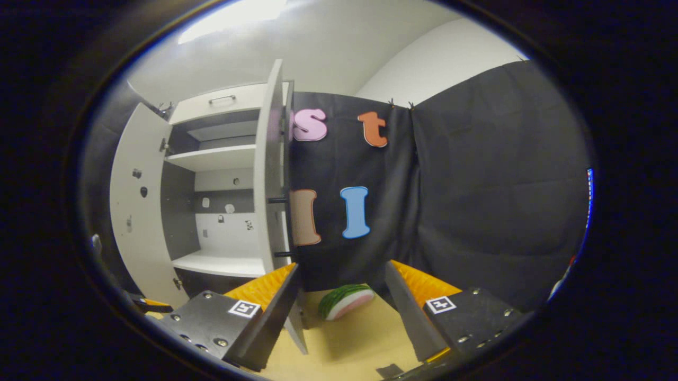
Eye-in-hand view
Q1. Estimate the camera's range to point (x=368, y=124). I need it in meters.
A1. Close to 1.00m.

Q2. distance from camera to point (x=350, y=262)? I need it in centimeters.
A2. That's 92cm.

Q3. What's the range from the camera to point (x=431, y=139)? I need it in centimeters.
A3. Roughly 96cm.

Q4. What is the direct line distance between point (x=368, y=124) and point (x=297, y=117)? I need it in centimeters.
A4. Around 45cm, point to point.

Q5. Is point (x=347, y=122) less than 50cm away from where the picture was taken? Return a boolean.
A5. False

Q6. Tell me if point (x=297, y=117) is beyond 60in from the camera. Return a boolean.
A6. False

